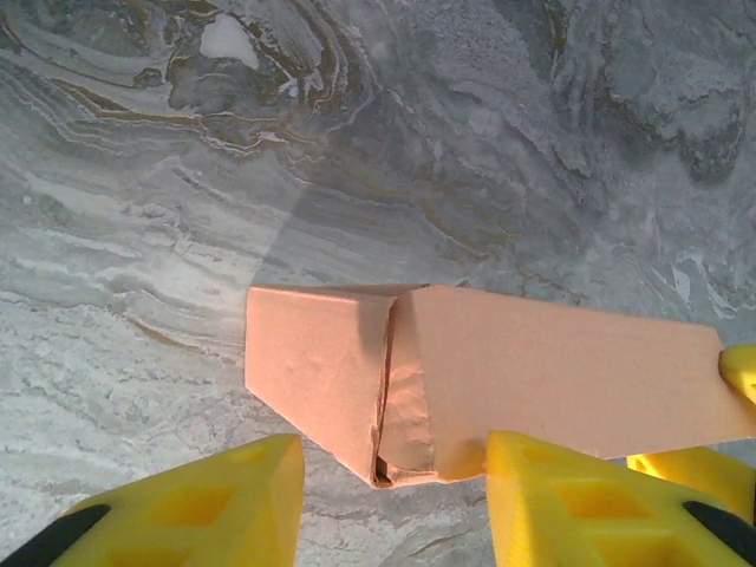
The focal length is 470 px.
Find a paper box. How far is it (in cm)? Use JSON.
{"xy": [397, 377], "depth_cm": 10.1}
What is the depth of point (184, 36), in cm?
16.6
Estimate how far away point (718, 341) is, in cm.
17.0
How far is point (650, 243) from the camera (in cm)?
33.7
